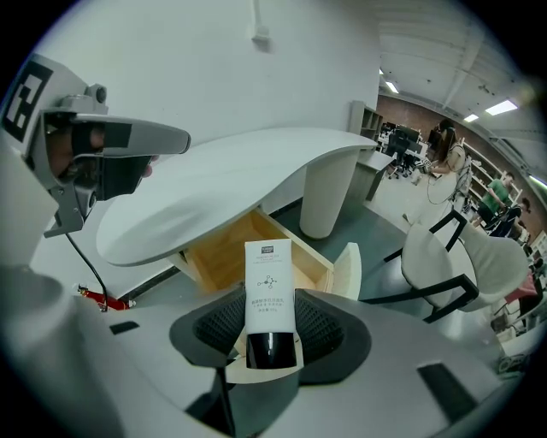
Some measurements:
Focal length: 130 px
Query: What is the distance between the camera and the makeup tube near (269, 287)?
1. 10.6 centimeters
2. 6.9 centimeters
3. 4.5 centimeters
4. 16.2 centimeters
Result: 1
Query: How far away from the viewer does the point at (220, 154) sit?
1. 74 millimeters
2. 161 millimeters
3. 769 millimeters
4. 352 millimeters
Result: 4
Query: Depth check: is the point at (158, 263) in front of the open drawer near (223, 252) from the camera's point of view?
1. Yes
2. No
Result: 2
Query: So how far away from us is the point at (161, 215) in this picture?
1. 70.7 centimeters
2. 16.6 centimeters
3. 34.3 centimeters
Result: 2
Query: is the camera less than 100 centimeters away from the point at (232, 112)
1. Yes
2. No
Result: 1
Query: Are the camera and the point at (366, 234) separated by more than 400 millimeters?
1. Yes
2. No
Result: 1
